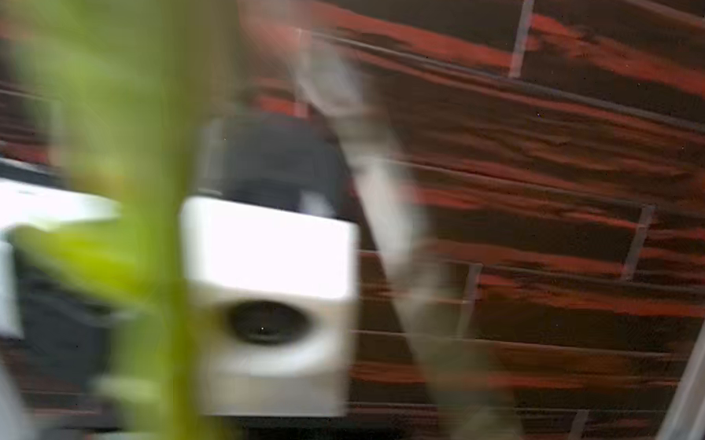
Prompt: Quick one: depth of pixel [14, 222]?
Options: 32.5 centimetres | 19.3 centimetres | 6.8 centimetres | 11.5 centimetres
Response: 32.5 centimetres

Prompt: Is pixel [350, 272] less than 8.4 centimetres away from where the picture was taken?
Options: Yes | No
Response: No

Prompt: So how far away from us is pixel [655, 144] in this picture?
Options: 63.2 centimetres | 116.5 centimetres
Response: 63.2 centimetres

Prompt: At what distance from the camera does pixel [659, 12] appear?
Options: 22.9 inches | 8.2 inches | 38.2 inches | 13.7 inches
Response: 22.9 inches

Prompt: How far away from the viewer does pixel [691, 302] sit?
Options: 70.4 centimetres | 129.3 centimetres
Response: 70.4 centimetres

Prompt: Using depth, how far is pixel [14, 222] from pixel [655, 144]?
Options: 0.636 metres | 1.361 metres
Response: 0.636 metres

